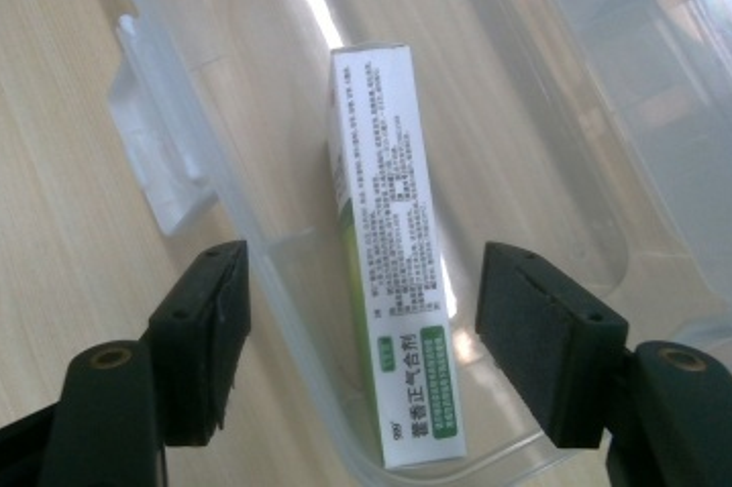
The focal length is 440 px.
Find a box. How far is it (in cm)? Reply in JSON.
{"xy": [376, 135], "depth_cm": 14.9}
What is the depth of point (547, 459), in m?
0.239
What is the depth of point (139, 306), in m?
0.240
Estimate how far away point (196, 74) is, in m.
0.251
